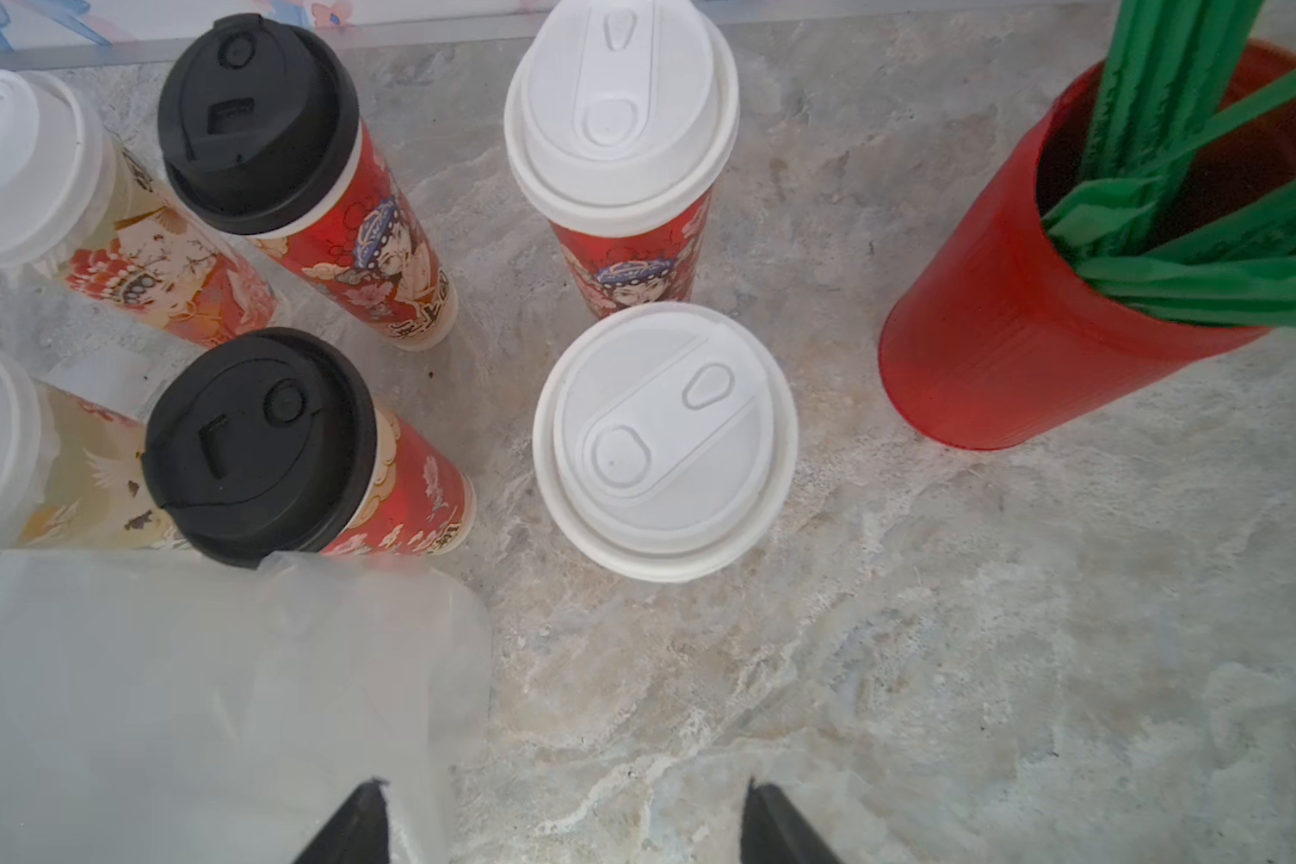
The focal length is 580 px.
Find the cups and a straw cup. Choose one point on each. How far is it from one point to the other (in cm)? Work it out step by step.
Cups: at (668, 440), depth ≈ 18.8 cm
Straw cup: at (1037, 328), depth ≈ 22.4 cm
Gap across the image ≈ 15.5 cm
Depth gap = 22.4 - 18.8 = 3.6 cm
Total distance = √(gap across the image² + depth gap²) = √(15.5² + 3.6²) = 15.9 cm
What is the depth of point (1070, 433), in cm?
33.1
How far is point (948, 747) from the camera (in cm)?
31.6
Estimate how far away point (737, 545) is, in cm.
19.1
